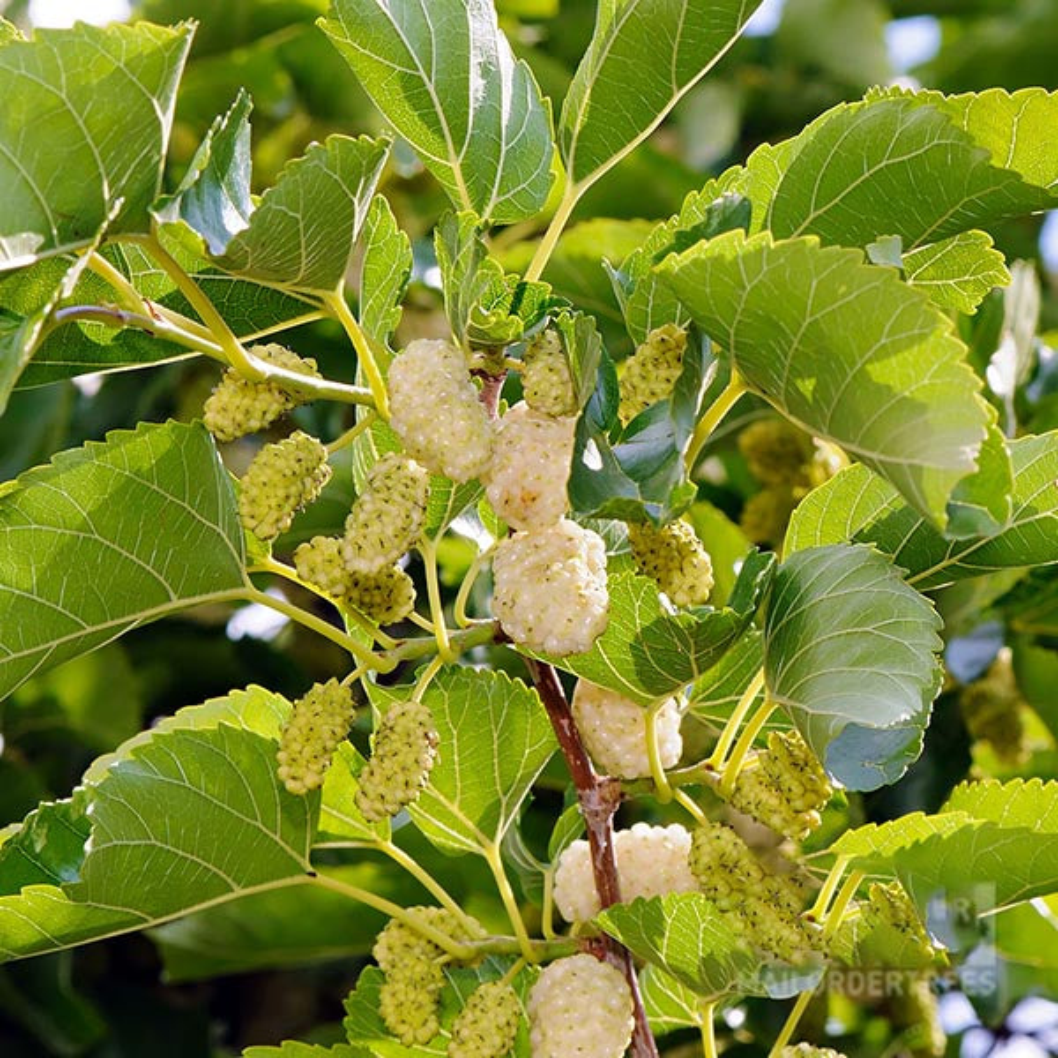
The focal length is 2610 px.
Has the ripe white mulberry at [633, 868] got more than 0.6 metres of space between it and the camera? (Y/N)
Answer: N
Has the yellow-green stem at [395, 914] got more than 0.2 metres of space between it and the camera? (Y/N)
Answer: Y
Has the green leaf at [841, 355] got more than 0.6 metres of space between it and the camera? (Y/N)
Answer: N
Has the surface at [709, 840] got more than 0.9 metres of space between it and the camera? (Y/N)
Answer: N
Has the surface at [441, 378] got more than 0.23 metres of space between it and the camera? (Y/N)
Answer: Y
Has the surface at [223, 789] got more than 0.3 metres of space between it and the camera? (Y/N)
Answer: Y
